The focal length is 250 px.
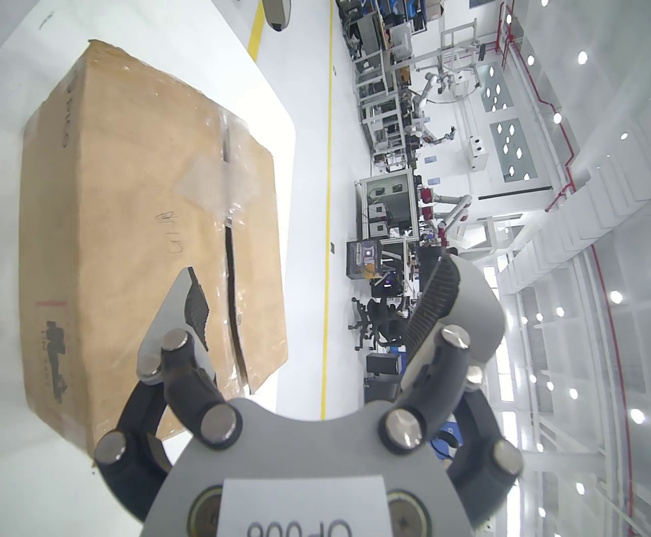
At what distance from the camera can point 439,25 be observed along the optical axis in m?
4.92

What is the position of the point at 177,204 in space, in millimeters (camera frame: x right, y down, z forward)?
(-126, -55, 226)

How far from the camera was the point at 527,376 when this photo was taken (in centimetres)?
530.6

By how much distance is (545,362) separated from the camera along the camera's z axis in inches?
201.64

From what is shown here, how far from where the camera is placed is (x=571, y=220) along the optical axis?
144.22 inches

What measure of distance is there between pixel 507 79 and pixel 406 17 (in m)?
3.20

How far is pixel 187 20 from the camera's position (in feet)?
1.45

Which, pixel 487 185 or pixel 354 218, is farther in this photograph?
pixel 487 185

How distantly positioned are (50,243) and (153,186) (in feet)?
0.28

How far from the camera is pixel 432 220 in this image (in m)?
4.30

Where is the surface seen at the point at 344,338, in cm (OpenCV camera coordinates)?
(37.3, 90.0, 289.6)

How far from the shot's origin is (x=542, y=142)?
458.4 cm

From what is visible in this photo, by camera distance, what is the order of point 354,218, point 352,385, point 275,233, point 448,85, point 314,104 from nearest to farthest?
point 275,233
point 314,104
point 352,385
point 354,218
point 448,85

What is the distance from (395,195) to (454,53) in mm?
4513

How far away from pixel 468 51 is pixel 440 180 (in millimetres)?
3050

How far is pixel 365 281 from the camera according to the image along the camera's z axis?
395.4 centimetres

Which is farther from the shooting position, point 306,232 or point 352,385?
point 352,385

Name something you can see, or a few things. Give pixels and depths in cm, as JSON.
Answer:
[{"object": "box", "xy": [127, 229], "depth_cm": 18.7}]
